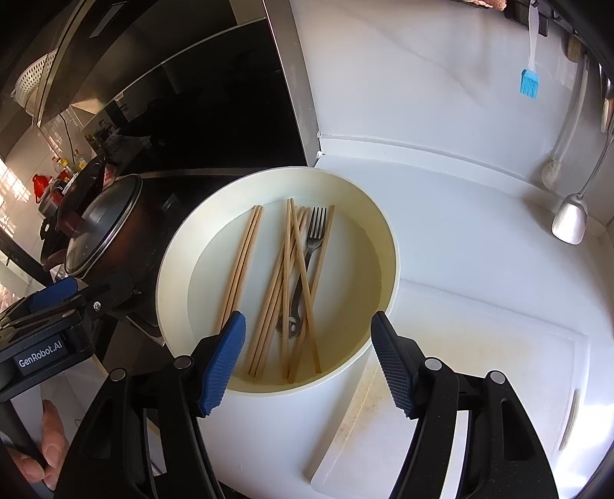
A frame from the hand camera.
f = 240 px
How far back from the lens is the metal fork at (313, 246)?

about 298 mm

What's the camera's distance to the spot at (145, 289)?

about 286 mm

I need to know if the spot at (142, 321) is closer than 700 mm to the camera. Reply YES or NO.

YES

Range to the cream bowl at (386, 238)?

about 242 mm

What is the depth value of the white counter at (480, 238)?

about 284 mm

